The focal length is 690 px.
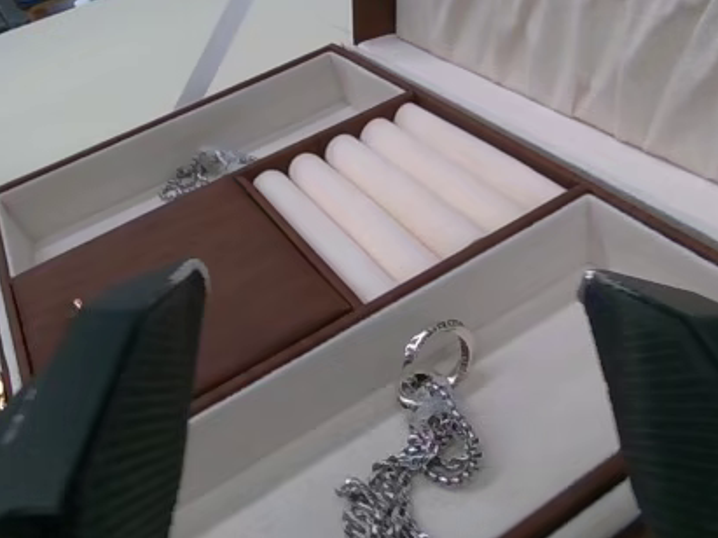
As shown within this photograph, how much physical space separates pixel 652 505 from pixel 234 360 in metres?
0.092

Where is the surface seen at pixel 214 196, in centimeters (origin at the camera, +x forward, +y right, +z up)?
(20.8, -4.5, 2.2)

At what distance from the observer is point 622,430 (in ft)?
0.328

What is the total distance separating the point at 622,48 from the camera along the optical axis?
0.206 m

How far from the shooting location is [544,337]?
190mm

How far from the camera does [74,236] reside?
0.254m

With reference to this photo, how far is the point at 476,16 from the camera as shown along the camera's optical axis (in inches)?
10.08

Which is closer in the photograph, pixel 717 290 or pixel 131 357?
pixel 131 357

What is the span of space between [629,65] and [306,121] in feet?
0.423

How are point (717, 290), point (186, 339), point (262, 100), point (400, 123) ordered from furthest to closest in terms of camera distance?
1. point (262, 100)
2. point (400, 123)
3. point (717, 290)
4. point (186, 339)

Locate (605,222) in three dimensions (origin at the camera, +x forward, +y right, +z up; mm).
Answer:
(178, 64, 12)

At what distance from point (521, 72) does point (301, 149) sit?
0.277ft

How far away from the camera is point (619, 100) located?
21.1cm

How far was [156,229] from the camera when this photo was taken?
0.200 metres

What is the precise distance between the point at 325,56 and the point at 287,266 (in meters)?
0.134

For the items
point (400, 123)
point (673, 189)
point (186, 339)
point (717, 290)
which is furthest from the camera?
point (400, 123)

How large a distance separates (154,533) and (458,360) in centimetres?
11.5

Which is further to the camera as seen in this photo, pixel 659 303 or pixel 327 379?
pixel 327 379

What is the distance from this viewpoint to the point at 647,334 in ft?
0.280

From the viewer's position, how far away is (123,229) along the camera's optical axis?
20.3cm

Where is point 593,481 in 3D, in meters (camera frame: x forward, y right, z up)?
(0.123, 0.041, -0.037)

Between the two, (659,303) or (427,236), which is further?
(427,236)
